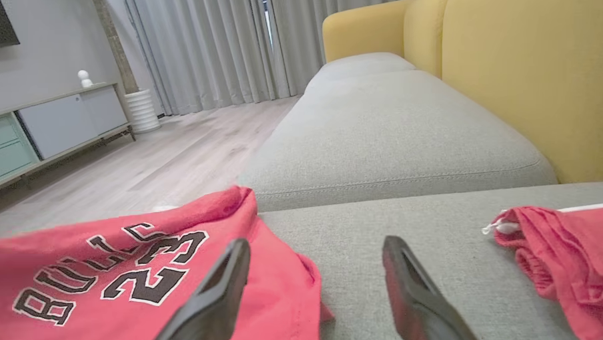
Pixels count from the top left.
**Checking: how far is the spot at pixel (125, 164) from my camera right now, in cm? Format: JSON**
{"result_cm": 225.2}

**Answer this for the image: the yellow backrest at (583, 75) closer to the camera than the spot at pixel (487, 90)? Format: JSON**
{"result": true}

**Which is further off, the spot at pixel (409, 73) or the spot at pixel (463, 335)? Format: JSON**
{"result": "spot at pixel (409, 73)"}

**Which is the more faraway one, the spot at pixel (270, 281) or the spot at pixel (565, 202)? Format: JSON**
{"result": "spot at pixel (565, 202)"}

**Need depth of the spot at pixel (321, 119) from the camera. In cm, please. Format: JSON**
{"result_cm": 82.1}

**Please compute the straight-line distance between the yellow backrest at (583, 75) and the spot at pixel (487, 90). In cm, please. Format: JSON**
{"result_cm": 38.8}

**dist the spot at pixel (125, 164) to the spot at pixel (270, 281), in cm? Format: JSON**
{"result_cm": 231.8}

